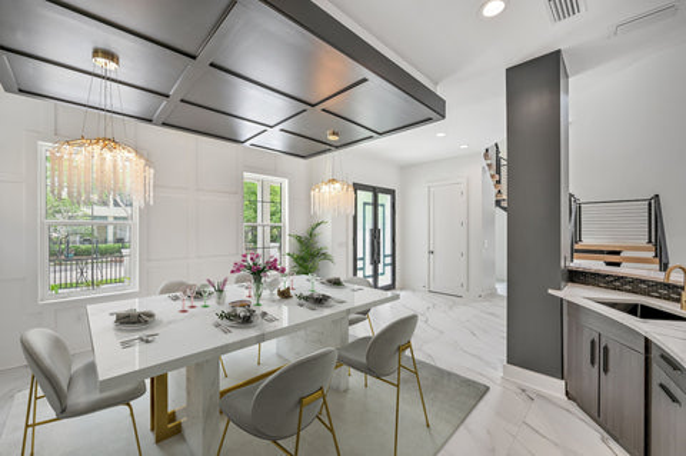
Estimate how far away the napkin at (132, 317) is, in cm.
174.2
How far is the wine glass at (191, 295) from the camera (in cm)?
214.6
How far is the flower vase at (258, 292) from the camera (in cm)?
221.1
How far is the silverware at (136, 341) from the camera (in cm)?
150.1
